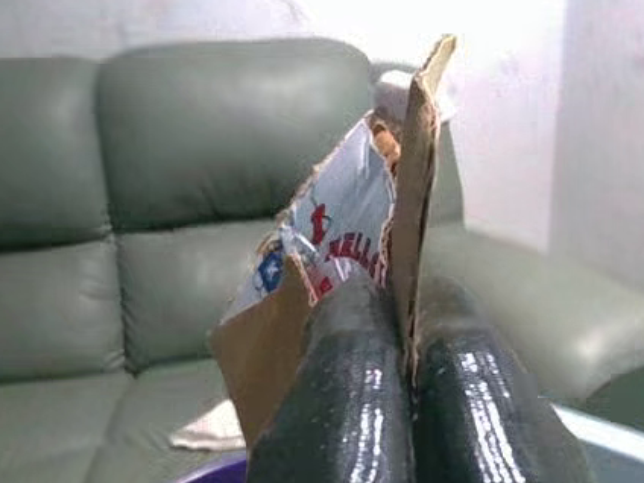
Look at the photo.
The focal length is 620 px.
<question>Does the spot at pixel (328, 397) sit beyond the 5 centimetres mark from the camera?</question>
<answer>Yes</answer>
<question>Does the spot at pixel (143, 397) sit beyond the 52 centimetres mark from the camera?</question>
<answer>Yes</answer>
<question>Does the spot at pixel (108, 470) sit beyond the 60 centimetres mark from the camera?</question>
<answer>Yes</answer>
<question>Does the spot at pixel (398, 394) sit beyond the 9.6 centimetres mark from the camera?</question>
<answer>No</answer>
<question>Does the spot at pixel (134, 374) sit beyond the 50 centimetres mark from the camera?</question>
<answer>Yes</answer>
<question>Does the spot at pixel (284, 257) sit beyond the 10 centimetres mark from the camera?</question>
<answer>Yes</answer>
